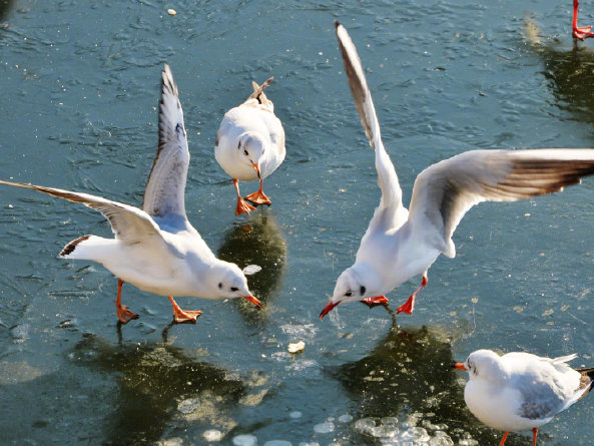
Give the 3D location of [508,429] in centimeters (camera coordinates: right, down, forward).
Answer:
(115, 112, 472)

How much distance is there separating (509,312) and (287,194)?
2273 millimetres

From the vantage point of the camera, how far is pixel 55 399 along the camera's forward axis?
16.9 ft

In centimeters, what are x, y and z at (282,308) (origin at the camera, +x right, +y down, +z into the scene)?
(-10, 58, 597)

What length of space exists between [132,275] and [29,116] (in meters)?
3.40

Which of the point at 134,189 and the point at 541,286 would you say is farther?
the point at 134,189

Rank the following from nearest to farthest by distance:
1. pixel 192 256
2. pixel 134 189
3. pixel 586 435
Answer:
pixel 586 435, pixel 192 256, pixel 134 189

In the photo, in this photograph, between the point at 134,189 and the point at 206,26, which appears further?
the point at 206,26

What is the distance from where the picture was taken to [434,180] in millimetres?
5605

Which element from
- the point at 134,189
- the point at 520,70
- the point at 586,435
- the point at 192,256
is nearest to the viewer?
the point at 586,435

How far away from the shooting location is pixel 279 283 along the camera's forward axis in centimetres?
623

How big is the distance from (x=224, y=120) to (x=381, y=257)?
241cm

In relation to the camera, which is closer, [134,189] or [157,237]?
[157,237]

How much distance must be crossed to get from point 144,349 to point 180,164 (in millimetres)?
1423

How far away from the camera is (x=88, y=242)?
577 centimetres

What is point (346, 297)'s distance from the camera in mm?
5574

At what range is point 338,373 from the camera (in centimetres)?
536

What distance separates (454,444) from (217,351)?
1.63m

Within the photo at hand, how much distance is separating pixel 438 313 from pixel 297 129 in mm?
2913

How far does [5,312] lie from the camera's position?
5903mm

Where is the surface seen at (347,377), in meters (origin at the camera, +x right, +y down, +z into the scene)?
(0.31, 0.95, 5.33)

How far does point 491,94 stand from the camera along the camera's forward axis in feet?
28.3

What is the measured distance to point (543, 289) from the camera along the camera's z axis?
6.04m
